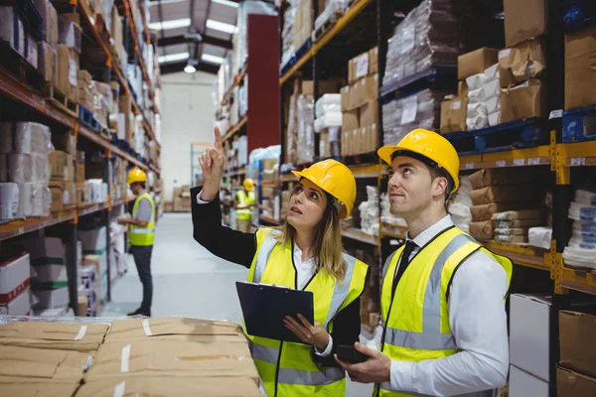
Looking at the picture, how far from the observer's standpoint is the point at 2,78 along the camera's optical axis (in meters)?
2.75

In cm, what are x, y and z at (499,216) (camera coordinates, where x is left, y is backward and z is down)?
(-127, -318, 12)

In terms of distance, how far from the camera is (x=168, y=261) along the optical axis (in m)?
10.3

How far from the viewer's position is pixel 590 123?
250 cm

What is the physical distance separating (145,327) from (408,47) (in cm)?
332

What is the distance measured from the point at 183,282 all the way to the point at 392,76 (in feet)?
17.0

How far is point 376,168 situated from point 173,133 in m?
25.7

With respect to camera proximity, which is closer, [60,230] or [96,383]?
[96,383]

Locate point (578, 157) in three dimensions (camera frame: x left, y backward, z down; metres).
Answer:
(-1.38, -2.49, -0.20)

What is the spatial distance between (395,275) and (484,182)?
164cm

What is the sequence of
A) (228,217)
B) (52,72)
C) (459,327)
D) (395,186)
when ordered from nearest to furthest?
(459,327)
(395,186)
(52,72)
(228,217)

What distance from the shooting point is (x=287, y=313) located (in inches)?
75.9

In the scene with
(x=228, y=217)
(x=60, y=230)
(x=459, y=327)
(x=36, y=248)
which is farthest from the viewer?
(x=228, y=217)

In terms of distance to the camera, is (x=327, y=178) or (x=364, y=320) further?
(x=364, y=320)

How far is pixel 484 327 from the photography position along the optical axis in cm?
158

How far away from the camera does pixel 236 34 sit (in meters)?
14.4

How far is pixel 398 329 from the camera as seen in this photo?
6.09 feet

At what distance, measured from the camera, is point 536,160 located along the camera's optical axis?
2762 millimetres

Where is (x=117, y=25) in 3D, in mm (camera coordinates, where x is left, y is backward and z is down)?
(2478, -6945, -2382)

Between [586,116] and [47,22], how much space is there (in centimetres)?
352

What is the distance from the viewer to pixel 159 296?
721 centimetres

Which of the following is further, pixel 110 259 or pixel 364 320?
pixel 110 259

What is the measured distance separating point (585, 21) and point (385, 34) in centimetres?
269
